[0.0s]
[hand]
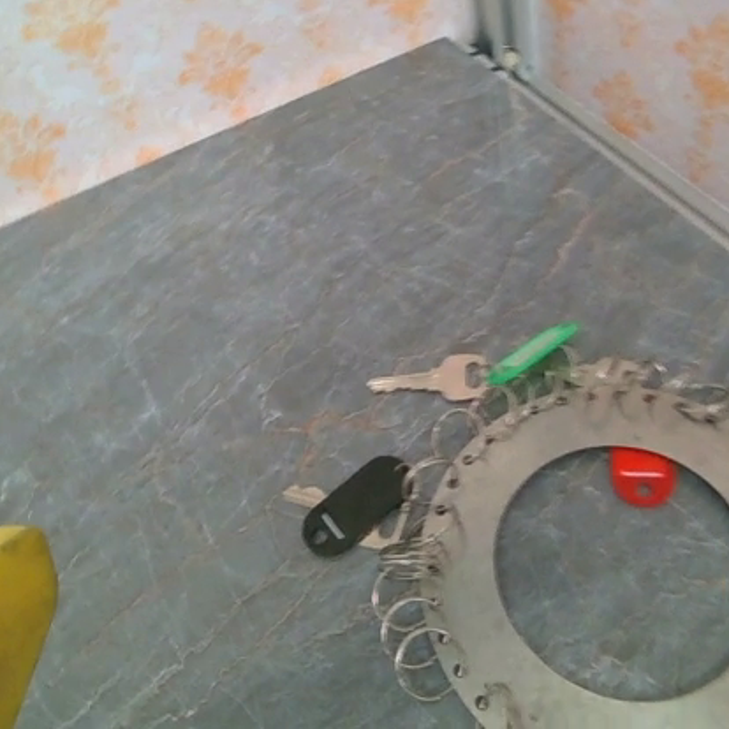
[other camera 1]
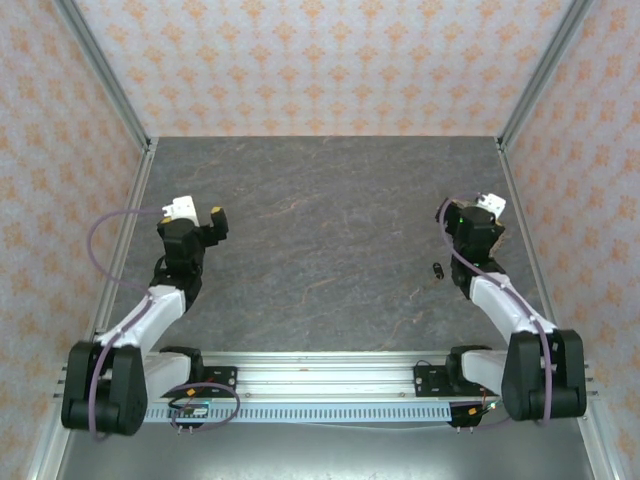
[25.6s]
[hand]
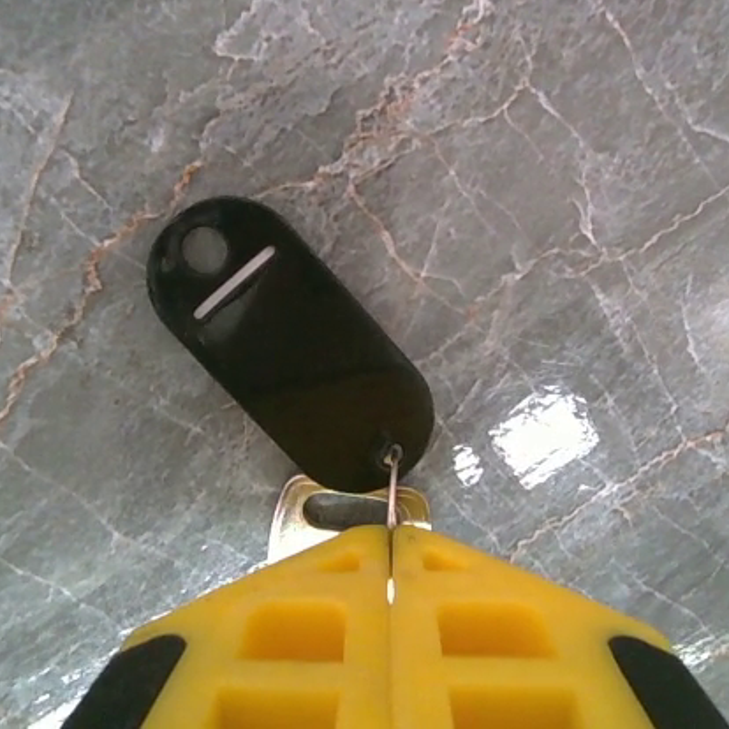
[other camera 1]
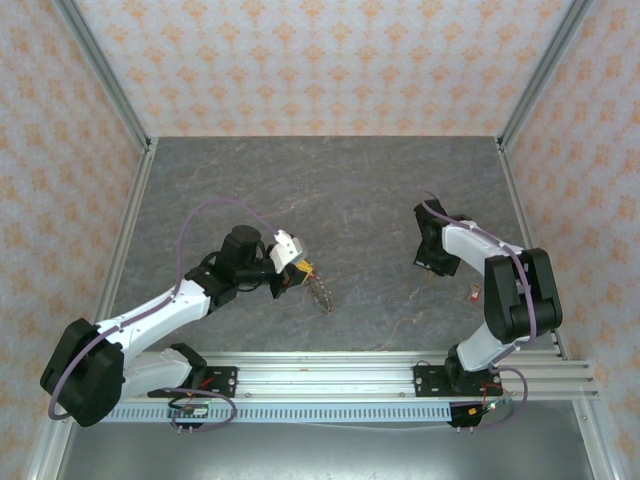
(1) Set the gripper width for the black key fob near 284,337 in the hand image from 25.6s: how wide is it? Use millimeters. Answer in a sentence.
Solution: I'd estimate 22 mm.
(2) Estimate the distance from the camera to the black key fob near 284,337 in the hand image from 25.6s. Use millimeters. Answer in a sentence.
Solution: The depth is 97 mm.
